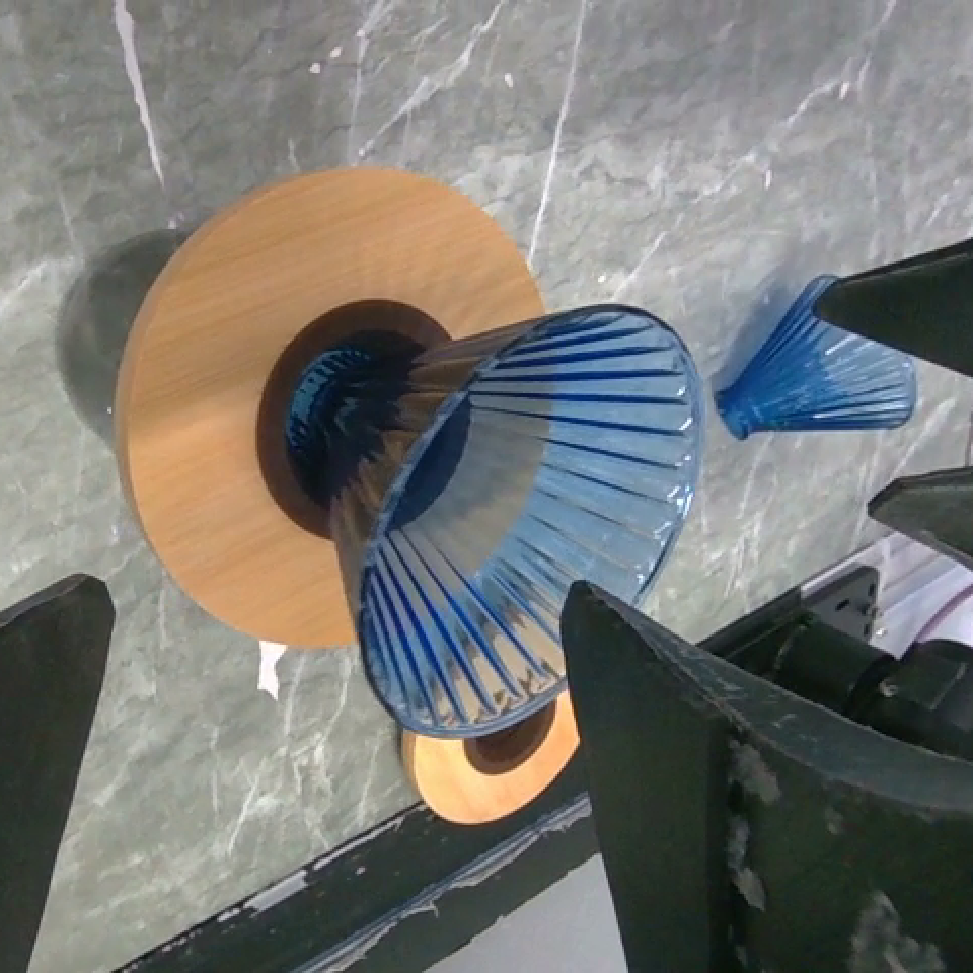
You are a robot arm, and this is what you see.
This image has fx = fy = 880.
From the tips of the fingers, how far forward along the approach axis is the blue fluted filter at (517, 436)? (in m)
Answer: about 0.068 m
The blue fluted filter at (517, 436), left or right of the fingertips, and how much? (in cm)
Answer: 4.2 cm to the right
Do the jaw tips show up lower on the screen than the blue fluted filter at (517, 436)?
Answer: yes
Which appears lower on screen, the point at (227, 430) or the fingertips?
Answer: the fingertips
